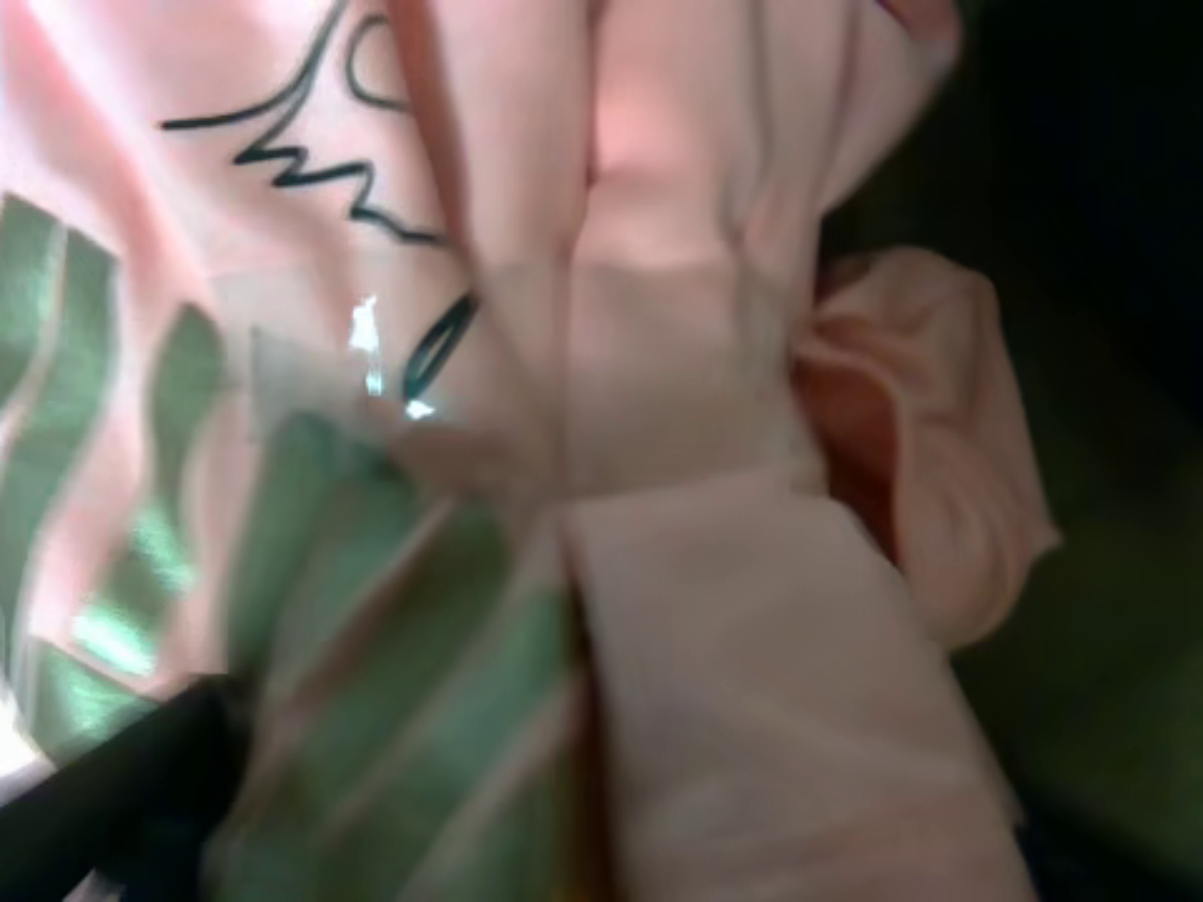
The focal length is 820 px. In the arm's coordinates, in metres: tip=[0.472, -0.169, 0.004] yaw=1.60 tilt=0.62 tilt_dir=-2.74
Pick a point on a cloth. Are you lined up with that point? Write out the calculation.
Cloth: pixel (434, 427)
Spot straight below the gripper: (539, 745)
Offset right in the picture ≈ -0.003 m
Offset up in the picture ≈ 0.033 m
Picture right, in the arm's axes = (cos(yaw), sin(yaw)) = (cos(1.60), sin(1.60)) = (-0.029, 1.000)
Picture up, in the arm's axes = (-sin(yaw), cos(yaw)) = (-1.000, -0.029)
Move = offset right × picture right + offset up × picture up = -0.003 × (-0.029, 1.000) + 0.033 × (-1.000, -0.029) = (-0.033, -0.004) m
Goal = tip + move = (0.472, -0.169) + (-0.033, -0.004) = (0.439, -0.173) m
Length of the move = √((-0.033)² + (-0.004)²) = 0.033 m
Lined up (within 0.02 m)? 0.033 ≥ 0.02, so no
